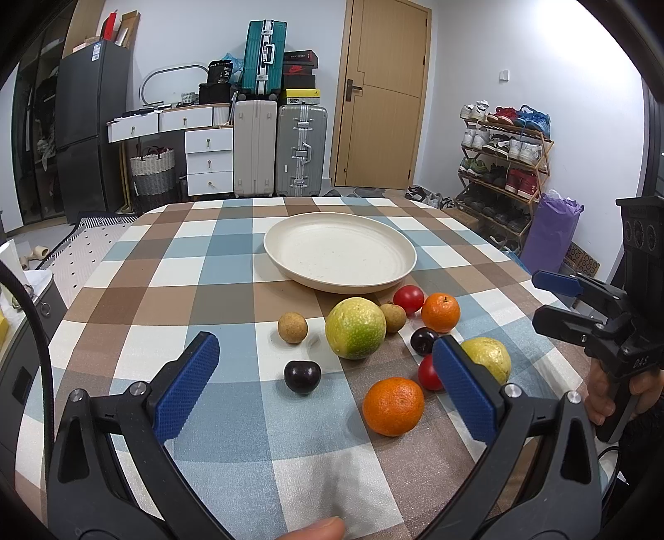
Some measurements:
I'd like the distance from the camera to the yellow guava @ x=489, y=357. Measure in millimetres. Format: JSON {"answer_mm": 166}
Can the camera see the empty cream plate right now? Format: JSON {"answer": true}
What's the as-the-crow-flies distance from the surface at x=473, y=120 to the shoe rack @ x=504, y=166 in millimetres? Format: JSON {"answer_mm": 446}
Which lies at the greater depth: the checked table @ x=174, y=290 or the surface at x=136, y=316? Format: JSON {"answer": "checked table @ x=174, y=290"}
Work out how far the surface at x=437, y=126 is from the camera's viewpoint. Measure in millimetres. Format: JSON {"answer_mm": 2440}
